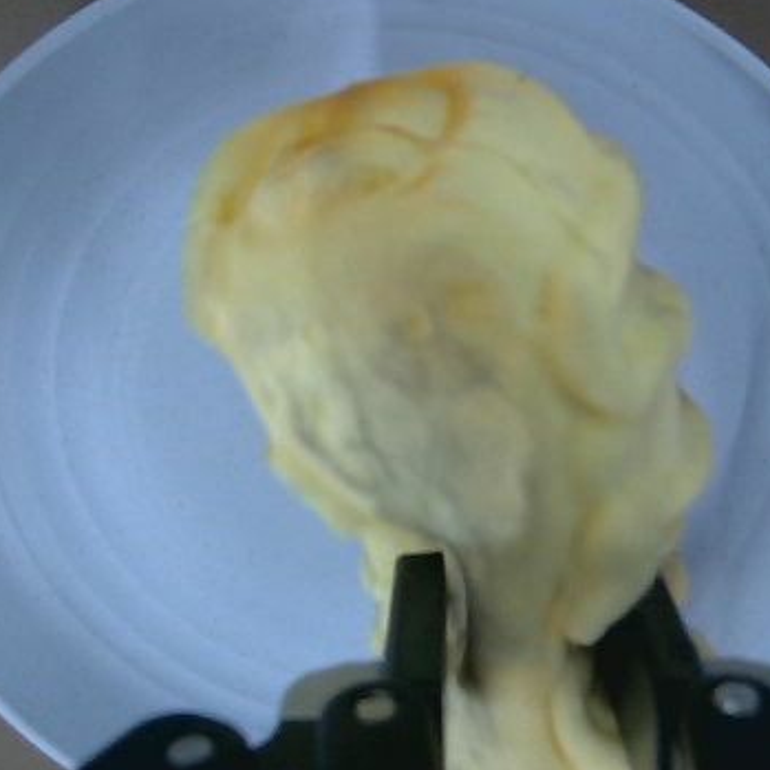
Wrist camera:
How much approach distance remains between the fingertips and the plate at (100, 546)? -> 63 mm.
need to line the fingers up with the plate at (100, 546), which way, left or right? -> Left.
